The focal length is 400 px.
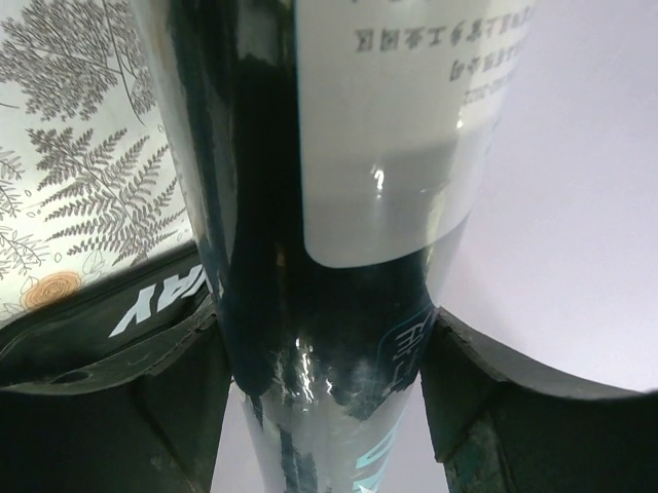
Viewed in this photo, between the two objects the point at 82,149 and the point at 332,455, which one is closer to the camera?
the point at 332,455

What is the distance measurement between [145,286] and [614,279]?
2.154 ft

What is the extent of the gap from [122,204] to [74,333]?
12.2cm

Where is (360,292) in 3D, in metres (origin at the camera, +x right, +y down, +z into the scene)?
(0.006, 0.008, 0.079)

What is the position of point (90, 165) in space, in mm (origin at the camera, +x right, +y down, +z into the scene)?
(-150, -53, 249)

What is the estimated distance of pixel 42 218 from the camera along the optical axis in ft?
0.81

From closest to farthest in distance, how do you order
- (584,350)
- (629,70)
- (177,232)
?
(177,232) → (629,70) → (584,350)

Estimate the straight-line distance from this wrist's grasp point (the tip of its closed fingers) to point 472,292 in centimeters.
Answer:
75.6

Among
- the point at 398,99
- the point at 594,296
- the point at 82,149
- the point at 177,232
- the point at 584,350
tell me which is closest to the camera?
the point at 398,99

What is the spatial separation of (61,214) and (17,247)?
1.24 inches

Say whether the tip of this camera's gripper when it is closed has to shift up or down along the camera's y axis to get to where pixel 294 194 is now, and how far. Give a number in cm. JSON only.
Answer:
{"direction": "up", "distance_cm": 2.8}

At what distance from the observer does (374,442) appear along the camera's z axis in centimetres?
12.7

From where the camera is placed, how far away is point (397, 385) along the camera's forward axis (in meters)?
0.11

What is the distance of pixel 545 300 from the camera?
28.42 inches

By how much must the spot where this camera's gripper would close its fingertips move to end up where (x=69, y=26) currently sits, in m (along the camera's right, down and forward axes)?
(-0.123, -0.127, 0.041)

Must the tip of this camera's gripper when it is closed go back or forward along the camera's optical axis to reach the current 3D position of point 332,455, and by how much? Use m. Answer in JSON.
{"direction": "back", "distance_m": 0.025}

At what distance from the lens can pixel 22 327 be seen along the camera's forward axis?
0.928 ft

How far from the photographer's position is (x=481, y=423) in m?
0.08

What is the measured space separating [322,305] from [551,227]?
0.67m

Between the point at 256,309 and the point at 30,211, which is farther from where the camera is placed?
the point at 30,211

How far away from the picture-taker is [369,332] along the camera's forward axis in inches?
3.46

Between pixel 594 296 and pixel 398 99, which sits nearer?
pixel 398 99

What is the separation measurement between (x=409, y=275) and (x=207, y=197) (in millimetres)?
42

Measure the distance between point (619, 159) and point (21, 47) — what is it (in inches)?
24.61

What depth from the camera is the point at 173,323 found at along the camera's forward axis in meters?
0.45

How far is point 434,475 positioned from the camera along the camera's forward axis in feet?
2.99

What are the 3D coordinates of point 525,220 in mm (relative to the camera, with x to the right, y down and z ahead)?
(326, -50, 666)
